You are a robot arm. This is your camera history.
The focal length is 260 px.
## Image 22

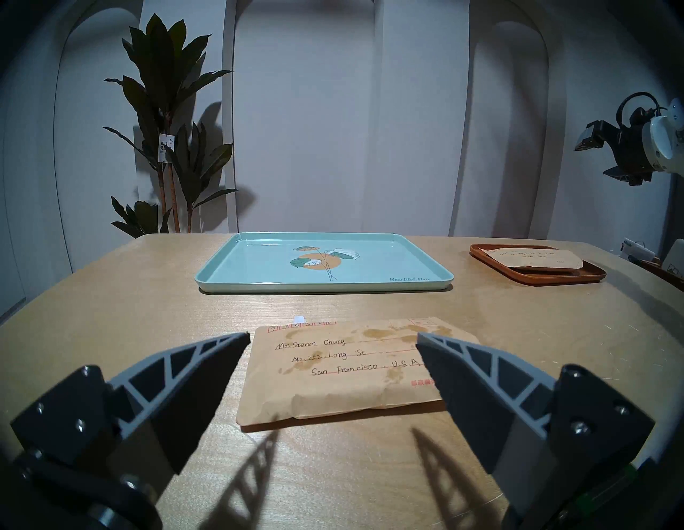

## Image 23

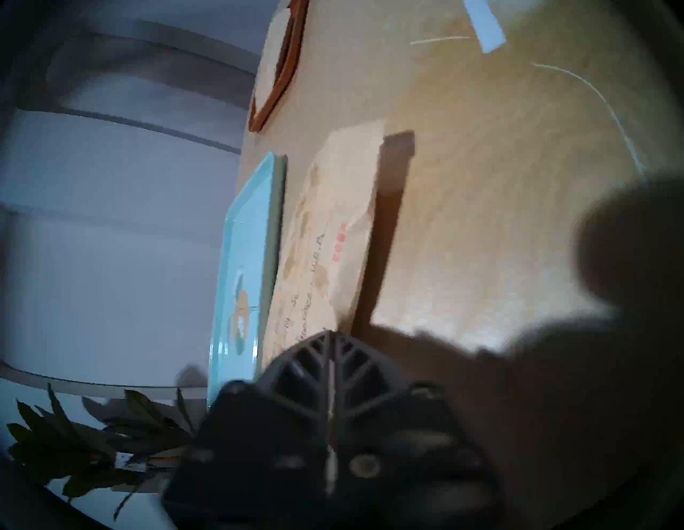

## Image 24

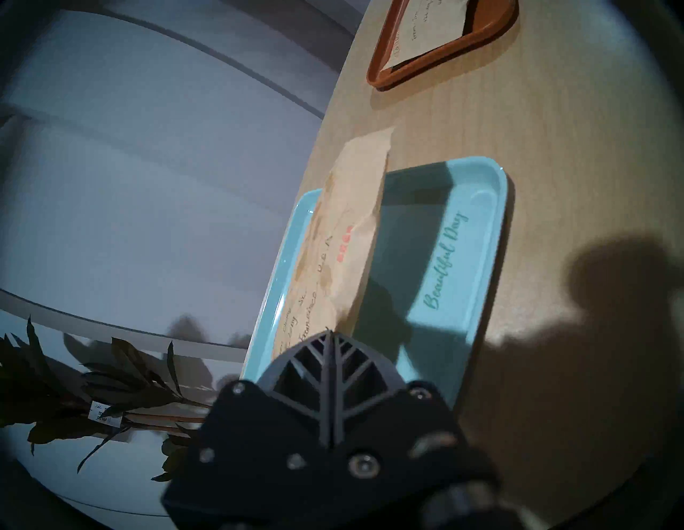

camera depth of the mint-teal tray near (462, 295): 0.13 m
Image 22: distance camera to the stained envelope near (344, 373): 0.17 m
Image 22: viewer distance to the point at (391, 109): 1.31 m
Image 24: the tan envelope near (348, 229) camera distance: 0.12 m
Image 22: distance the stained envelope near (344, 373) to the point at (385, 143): 1.43 m
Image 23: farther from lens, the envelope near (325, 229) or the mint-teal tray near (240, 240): the mint-teal tray
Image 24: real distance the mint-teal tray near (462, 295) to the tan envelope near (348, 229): 0.07 m
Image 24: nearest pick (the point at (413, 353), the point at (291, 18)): the point at (413, 353)
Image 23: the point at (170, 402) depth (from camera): 1.07 m
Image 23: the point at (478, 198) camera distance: 0.09 m
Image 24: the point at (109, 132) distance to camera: 0.84 m
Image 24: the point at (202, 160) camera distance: 1.06 m
